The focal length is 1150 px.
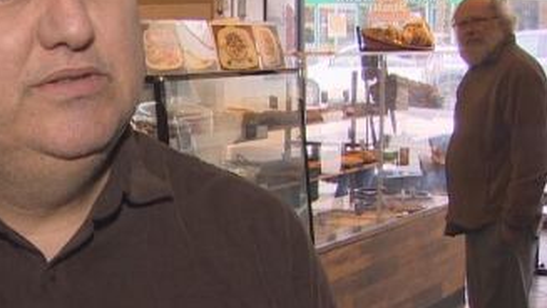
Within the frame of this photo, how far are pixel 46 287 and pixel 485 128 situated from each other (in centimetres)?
360

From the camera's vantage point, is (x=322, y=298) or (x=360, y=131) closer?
(x=322, y=298)

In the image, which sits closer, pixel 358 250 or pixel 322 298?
pixel 322 298

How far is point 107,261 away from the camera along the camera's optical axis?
1.27 m

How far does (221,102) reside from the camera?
456 cm

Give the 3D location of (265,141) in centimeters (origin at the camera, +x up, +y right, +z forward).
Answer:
(5, -4, 489)

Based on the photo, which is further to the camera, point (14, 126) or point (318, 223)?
point (318, 223)

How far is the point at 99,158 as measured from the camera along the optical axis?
1232 mm

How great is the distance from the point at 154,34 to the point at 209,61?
323 millimetres

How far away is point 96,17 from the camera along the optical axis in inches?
47.2

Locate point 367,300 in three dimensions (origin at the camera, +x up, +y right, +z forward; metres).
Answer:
(-0.74, 0.47, 5.93)

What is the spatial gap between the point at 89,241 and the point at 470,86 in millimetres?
3627

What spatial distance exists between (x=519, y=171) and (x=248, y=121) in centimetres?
107

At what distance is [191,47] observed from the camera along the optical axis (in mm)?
4464

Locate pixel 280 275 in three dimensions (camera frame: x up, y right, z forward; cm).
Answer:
(-14, 1, 136)

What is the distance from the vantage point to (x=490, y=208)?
4610 millimetres

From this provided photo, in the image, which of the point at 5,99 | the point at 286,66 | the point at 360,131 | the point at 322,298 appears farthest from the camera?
the point at 360,131

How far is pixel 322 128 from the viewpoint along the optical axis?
600cm

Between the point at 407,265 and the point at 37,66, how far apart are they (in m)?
5.37

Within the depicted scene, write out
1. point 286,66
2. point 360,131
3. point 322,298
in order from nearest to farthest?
point 322,298
point 286,66
point 360,131

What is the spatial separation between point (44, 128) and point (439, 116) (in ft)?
19.6

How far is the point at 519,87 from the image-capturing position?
4548mm

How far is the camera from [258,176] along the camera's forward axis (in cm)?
486
